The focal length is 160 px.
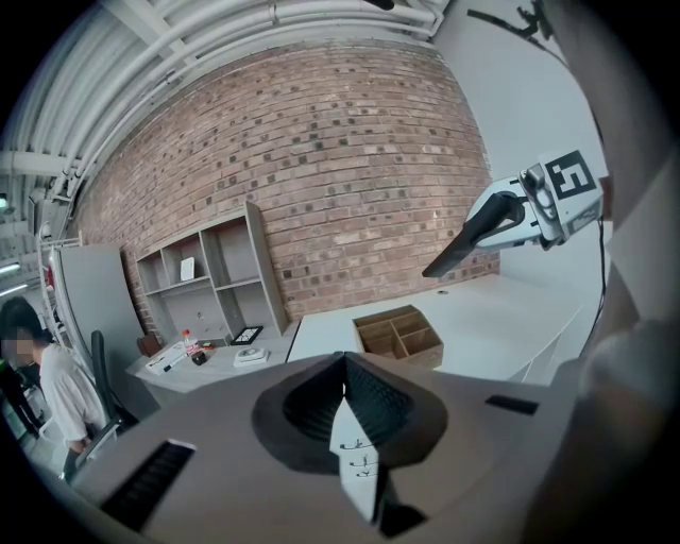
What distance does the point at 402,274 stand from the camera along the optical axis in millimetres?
793

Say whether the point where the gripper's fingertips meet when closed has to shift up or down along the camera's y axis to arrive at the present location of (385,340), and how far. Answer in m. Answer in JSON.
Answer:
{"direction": "down", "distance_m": 0.135}

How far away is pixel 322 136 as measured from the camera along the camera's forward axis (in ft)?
2.068

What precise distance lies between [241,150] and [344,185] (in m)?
0.566

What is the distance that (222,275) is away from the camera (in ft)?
2.259

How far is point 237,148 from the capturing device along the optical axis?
611 mm

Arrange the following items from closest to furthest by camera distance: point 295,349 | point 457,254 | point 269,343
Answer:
point 457,254 → point 295,349 → point 269,343

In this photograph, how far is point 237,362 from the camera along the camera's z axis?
0.486 metres

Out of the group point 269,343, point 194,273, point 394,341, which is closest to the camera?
point 394,341

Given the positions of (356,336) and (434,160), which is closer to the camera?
(356,336)

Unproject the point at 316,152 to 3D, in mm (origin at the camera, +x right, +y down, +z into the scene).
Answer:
(-118, -570, 647)

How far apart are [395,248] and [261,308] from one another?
2.466 ft

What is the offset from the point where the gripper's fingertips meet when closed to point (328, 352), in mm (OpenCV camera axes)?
(-49, 210, 392)

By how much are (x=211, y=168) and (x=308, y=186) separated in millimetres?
557

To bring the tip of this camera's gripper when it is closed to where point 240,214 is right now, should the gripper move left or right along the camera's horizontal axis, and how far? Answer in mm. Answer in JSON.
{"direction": "left", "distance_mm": 417}

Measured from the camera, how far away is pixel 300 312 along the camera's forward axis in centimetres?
80.8

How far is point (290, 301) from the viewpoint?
2.599ft

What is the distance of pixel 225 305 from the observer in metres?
0.674

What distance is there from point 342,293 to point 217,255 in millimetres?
652

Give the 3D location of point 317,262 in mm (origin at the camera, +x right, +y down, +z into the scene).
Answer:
(-115, -50, 759)

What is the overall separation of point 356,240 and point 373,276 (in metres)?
0.198

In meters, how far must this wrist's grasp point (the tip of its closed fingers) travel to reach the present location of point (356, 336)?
0.336

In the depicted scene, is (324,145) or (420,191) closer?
(324,145)

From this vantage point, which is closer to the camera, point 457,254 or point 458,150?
point 457,254

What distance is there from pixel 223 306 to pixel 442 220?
1.181 m

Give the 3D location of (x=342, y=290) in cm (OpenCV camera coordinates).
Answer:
(0.7, 8.6, 79.4)

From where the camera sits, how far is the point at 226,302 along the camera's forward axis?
0.684 meters
